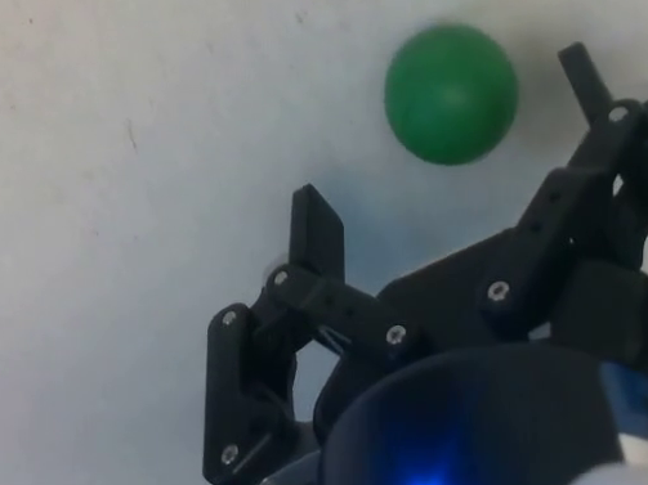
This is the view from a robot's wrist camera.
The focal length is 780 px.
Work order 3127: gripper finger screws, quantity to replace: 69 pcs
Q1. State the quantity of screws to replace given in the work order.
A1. 69 pcs

Q2. What's the distance to the spot at (116, 225) from the camera position? Reply in plain English.
A2. Seen from the camera, the spot at (116, 225) lies at a depth of 13.1 inches.

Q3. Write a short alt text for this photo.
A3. A black robotic gripper with open fingers reaches toward a green ball on a pale surface.

Q4. please estimate depth for the ball located at (452, 93)
Reply in plain English.
A4. In camera coordinates, the ball located at (452, 93) has a depth of 9.1 inches.

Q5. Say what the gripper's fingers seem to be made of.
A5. They seem to be made of black plastic or coated metal, joined with metal screws.

Q6. what is distance between the spot at (123, 167) and the ball located at (452, 93)
Reply in plain English.
A6. The distance of the spot at (123, 167) from the ball located at (452, 93) is about 5.6 inches.

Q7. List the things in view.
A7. Green ball, black robotic gripper, pale surface

